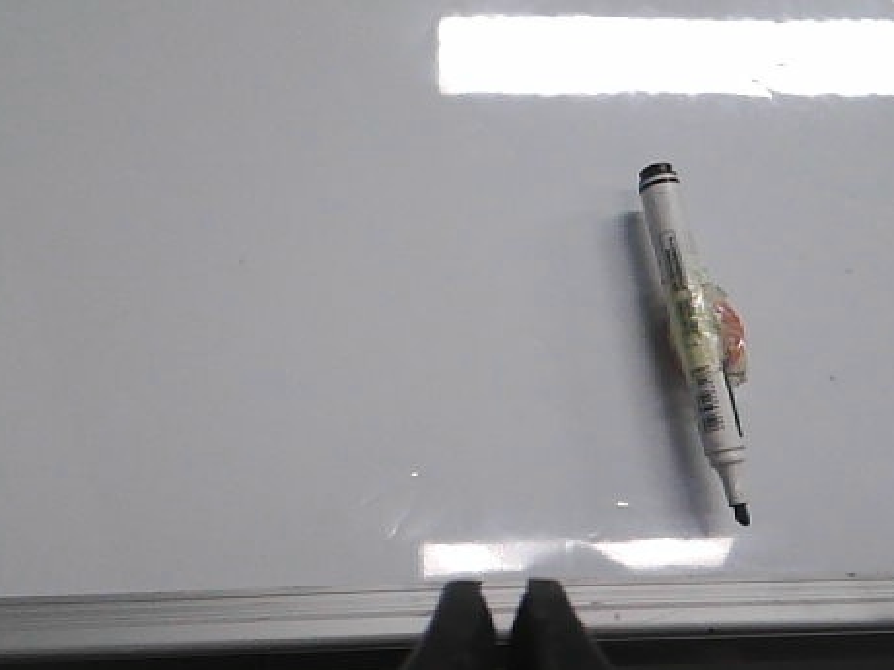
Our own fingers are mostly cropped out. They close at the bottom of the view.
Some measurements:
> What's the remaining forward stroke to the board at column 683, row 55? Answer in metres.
0.324 metres
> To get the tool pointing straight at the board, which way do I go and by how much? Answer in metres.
right by 0.079 metres, then up by 0.057 metres
